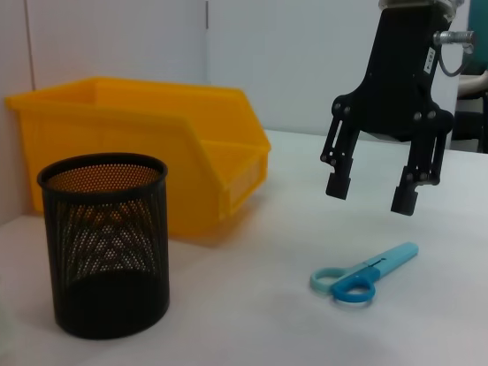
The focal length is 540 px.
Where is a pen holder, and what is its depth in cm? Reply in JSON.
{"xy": [103, 198], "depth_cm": 32.4}
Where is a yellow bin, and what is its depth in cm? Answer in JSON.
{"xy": [206, 129], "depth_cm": 58.9}
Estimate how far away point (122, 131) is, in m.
0.474
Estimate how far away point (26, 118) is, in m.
0.504
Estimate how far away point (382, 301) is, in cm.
40.8
